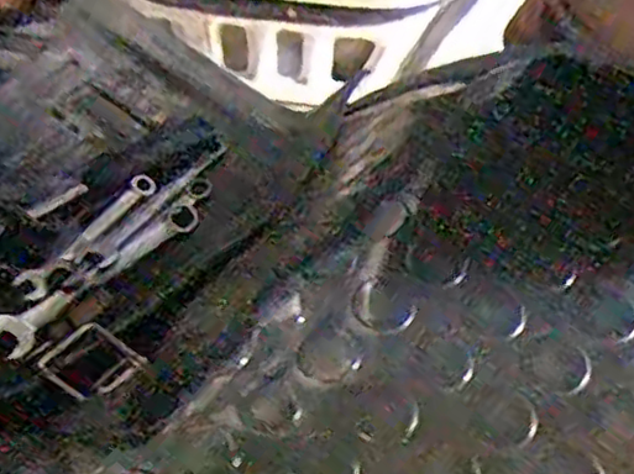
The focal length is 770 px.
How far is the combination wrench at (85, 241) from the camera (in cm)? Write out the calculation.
Edges: (23, 294), (155, 181)
Real size across the view ≈ 11.8 cm
Size in the image = √((155 - 23)² + (294 - 181)²) = 174 px
Depth = focal length × real size / size in the image = 770 × 11.8 / 174 = 52.2 cm
